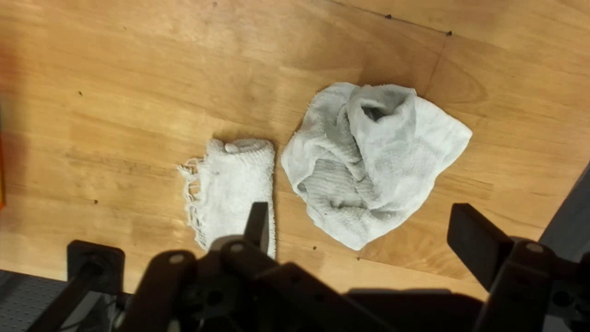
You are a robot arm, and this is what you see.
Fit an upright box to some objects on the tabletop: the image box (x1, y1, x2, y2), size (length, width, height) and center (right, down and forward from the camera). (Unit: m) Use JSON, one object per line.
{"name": "folded white towel", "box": [281, 83, 472, 250], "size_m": [0.178, 0.171, 0.092], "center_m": [0.082, -0.003, 0.366]}

